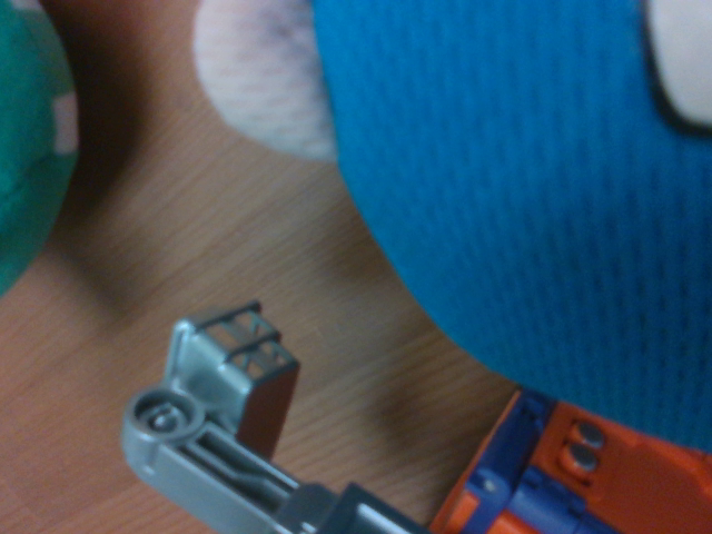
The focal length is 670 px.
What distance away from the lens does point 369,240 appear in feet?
0.487

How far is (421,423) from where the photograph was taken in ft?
0.521
